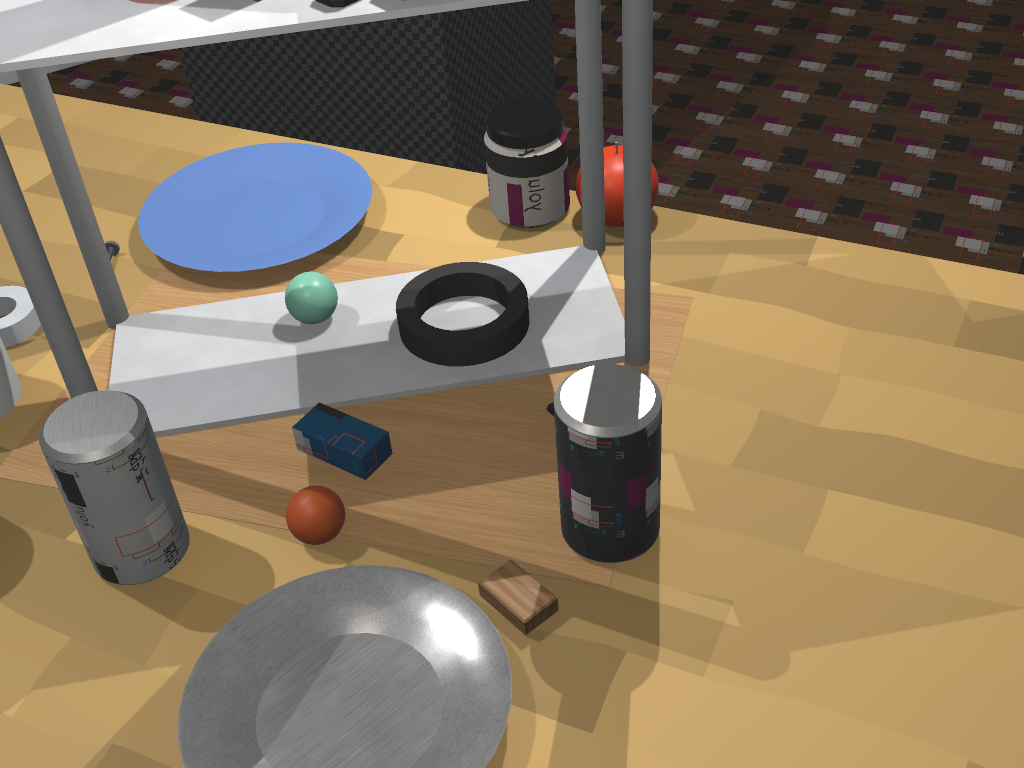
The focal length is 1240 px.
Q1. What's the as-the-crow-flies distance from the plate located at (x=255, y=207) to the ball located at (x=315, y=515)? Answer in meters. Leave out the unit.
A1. 0.44

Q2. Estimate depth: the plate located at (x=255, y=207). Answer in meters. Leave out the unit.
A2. 1.16

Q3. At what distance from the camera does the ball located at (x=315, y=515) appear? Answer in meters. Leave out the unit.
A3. 0.81

